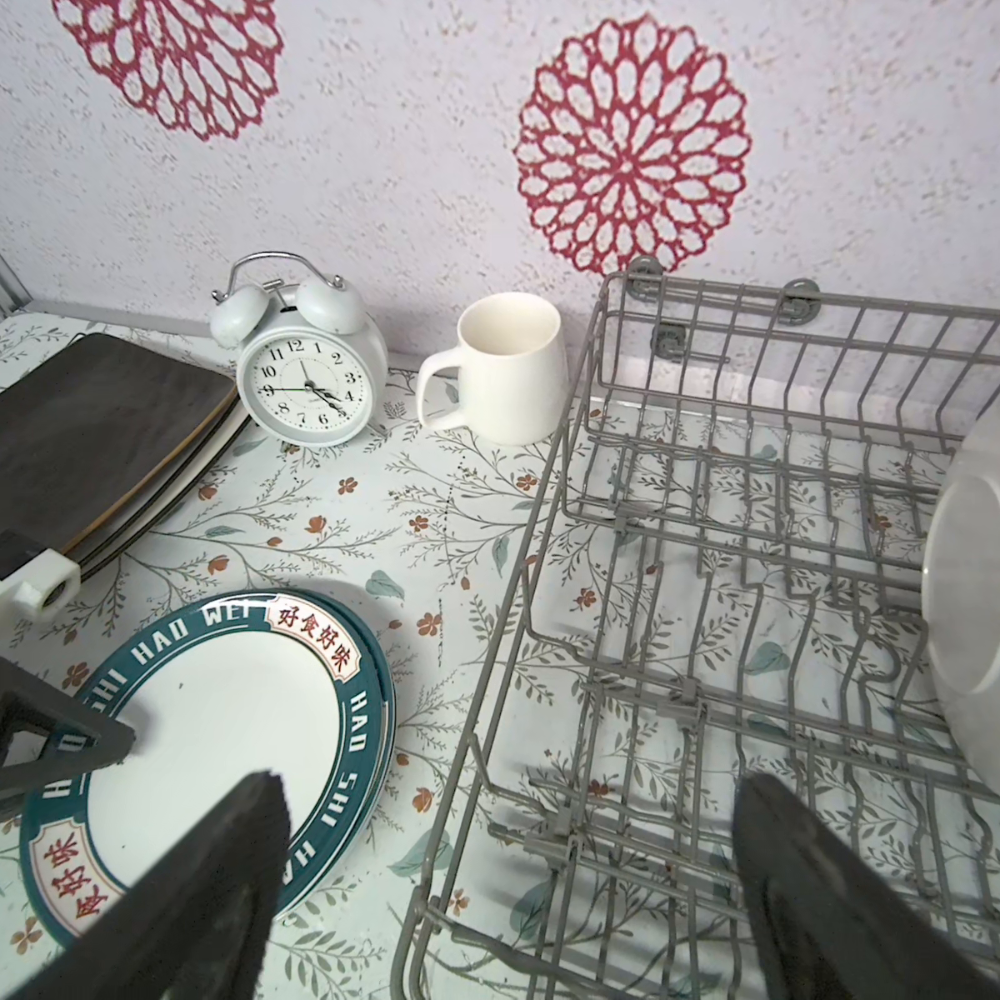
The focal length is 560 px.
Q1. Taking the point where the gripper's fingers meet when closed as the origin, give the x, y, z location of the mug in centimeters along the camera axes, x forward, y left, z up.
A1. [32.8, -1.1, 13.1]

